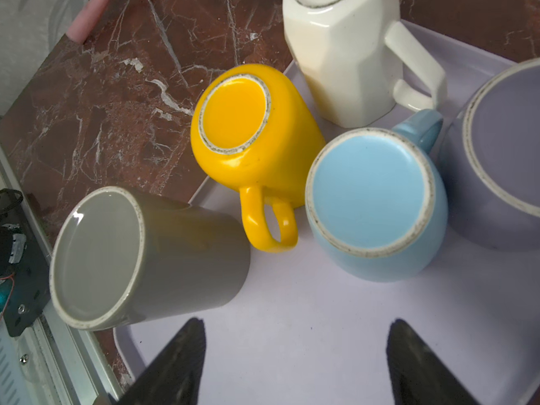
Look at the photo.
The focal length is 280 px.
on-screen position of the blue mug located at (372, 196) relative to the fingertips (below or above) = above
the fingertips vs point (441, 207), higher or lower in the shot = lower
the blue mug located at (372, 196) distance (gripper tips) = 64 mm
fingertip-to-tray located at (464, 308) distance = 153 mm
